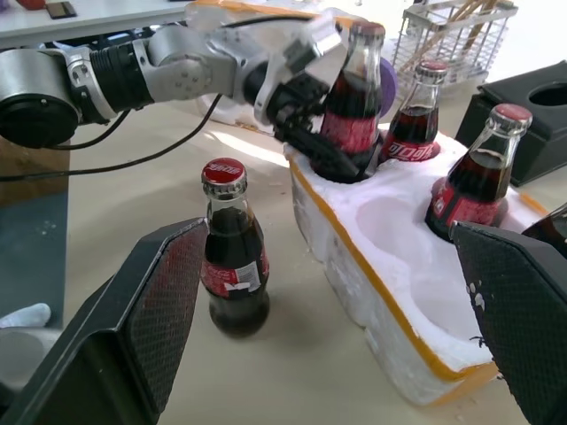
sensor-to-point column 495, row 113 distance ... 9.8 inches
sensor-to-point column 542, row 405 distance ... 2.6 inches
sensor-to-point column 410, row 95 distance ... 12.8 inches
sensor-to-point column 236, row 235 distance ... 9.6 inches
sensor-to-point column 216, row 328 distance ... 13.0 inches
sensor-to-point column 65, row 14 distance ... 41.5 inches
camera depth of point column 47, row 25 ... 39.5 inches
